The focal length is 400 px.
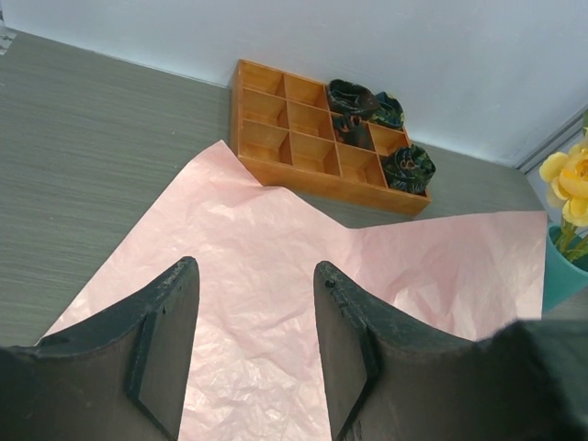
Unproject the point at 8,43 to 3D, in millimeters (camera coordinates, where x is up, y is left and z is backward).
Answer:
(282, 453, -591)

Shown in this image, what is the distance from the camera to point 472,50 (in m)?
0.763

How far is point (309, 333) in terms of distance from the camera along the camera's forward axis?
0.491m

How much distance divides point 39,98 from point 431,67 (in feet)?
2.240

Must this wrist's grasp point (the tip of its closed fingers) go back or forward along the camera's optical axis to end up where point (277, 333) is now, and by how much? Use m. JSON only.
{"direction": "forward", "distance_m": 0.327}

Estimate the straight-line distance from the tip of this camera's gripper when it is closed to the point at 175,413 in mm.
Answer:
57

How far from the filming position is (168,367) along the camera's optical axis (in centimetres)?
9.8

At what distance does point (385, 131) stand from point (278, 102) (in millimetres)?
214

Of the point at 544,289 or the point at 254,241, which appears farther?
the point at 254,241

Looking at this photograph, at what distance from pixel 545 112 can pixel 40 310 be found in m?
1.004

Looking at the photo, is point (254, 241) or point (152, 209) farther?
point (254, 241)

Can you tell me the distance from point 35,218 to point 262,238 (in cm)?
28.4

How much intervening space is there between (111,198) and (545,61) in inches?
32.51

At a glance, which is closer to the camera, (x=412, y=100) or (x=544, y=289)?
(x=544, y=289)

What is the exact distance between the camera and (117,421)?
0.064 metres

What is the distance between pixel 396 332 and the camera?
81 millimetres

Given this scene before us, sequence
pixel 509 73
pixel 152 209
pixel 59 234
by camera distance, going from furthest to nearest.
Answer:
pixel 509 73
pixel 152 209
pixel 59 234

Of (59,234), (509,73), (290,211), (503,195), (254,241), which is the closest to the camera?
(59,234)

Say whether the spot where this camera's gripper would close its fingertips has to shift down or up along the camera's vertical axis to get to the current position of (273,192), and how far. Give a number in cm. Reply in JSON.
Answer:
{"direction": "up", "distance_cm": 6.1}

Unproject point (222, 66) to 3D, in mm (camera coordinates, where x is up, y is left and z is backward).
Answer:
(285, 132, -726)

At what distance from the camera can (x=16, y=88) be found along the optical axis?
538 mm

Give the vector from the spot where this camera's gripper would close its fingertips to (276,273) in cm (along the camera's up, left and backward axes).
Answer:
(-5.2, 1.0, -38.2)

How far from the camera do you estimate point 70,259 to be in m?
0.427

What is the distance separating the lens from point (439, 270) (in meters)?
0.502

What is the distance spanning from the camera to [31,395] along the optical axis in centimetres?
4.5

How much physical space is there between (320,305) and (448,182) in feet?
2.568

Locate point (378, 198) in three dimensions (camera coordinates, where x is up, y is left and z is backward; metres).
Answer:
(0.036, -0.138, -0.672)
